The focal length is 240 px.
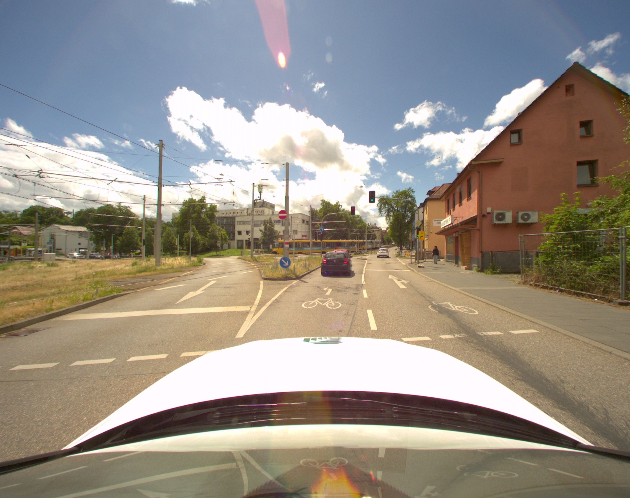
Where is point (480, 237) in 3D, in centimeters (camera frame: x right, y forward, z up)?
(964, 1408, 58)

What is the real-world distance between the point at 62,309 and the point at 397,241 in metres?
47.1

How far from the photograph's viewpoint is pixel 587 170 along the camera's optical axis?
14467 mm

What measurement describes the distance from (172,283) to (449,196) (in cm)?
2285

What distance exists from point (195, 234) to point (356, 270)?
217 ft

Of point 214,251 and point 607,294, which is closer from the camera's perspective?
point 607,294

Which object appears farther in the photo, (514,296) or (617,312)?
(514,296)

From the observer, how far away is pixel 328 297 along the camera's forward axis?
7.49 metres

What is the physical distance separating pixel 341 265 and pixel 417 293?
5386 mm

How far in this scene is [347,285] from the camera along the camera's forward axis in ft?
31.8

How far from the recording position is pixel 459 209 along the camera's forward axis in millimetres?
18451

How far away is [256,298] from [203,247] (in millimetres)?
77193

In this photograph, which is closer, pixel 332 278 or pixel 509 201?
pixel 332 278

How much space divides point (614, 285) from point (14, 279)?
24.6m

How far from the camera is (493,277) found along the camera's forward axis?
446 inches

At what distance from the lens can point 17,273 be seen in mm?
15270

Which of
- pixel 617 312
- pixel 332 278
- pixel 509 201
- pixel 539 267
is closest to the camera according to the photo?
pixel 617 312

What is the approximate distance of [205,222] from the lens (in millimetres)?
79862

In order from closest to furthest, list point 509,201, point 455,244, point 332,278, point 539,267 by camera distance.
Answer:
point 539,267 < point 332,278 < point 509,201 < point 455,244

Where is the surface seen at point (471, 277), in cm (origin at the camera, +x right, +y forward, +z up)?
(741, 1151, -145)

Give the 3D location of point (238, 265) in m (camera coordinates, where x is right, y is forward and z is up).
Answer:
(-7.52, 21.86, -1.64)

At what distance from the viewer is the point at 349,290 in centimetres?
867

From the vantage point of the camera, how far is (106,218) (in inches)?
3095
